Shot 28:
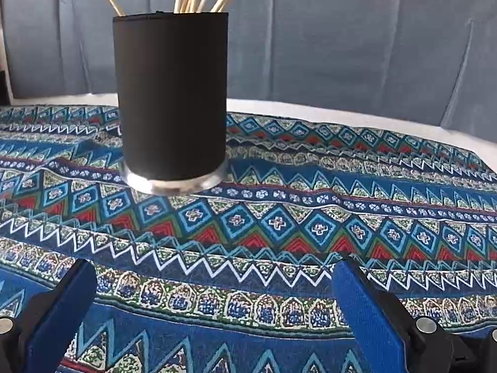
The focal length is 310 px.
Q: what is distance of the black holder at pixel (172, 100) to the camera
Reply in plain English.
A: 25.4 centimeters, roughly.
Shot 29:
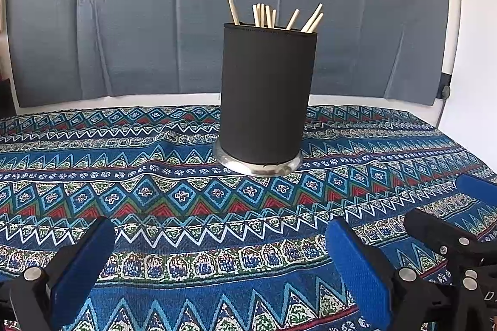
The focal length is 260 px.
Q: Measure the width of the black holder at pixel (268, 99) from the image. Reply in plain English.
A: Around 9.9 centimeters across.
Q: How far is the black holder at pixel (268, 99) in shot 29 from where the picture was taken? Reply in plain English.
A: 26.6 centimeters from the camera.
